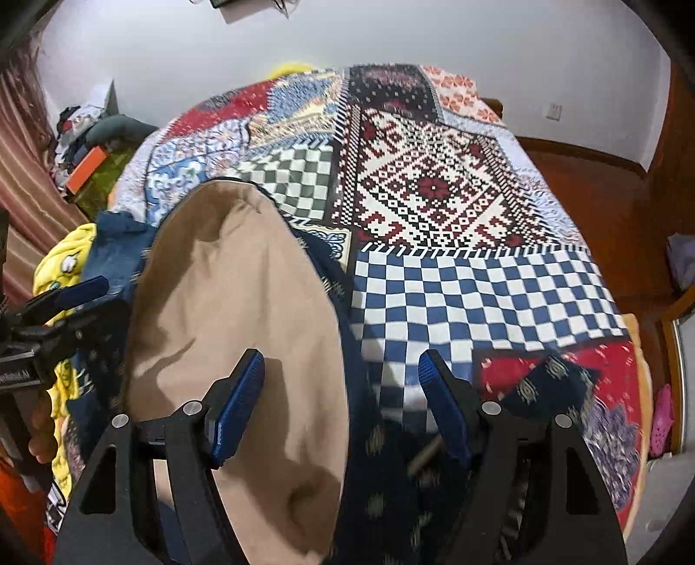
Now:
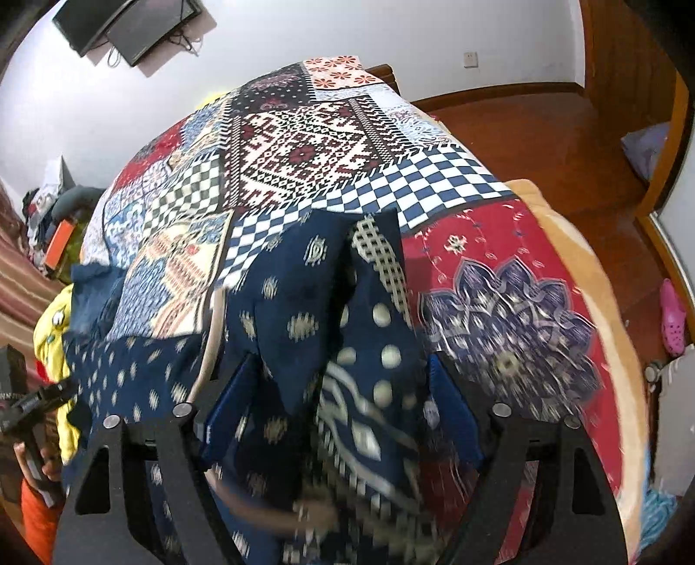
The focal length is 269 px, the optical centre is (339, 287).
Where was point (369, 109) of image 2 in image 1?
[500, 159]
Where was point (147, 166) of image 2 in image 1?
[216, 120]
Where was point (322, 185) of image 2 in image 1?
[461, 243]
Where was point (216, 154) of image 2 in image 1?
[329, 146]
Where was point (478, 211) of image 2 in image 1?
[609, 349]
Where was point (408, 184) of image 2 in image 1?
[556, 289]
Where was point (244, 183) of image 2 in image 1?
[361, 196]
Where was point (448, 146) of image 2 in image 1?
[583, 251]
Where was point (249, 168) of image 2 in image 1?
[368, 179]
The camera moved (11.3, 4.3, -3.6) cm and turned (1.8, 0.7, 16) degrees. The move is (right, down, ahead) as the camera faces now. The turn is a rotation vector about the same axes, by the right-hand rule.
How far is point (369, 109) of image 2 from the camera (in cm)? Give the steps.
Same point in image 1: (500, 159)
Lens distortion: too large to triangulate
Estimated depth ≈ 32.3 cm
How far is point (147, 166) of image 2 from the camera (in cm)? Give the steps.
Same point in image 1: (216, 120)
Lens distortion: too large to triangulate
Estimated depth ≈ 43.3 cm
